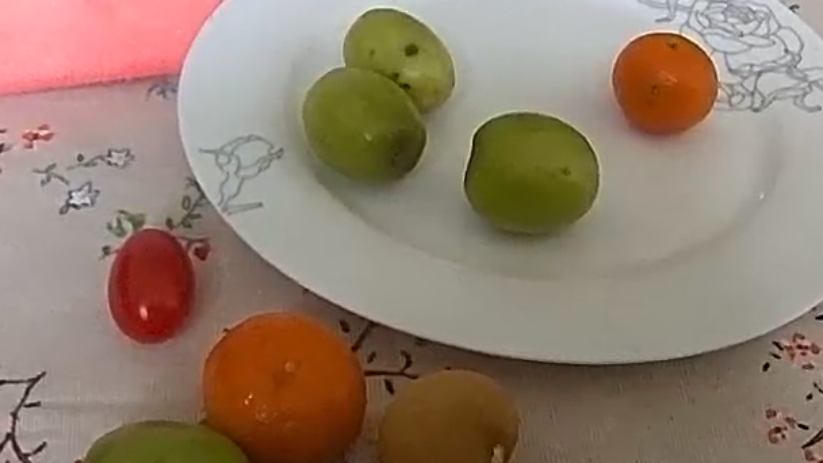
Question: If the red cherry tomato located at x=152, y=286 and the small orange located at x=663, y=83 traded places, would the red cherry tomato located at x=152, y=286 then be on the right or left of the small orange located at x=663, y=83 in the photo?
Answer: Right

Question: To set a cup at the far right of the pair in the image, next to which object should it go, the small orange located at x=663, y=83 or the red cherry tomato located at x=152, y=286?
Answer: The small orange

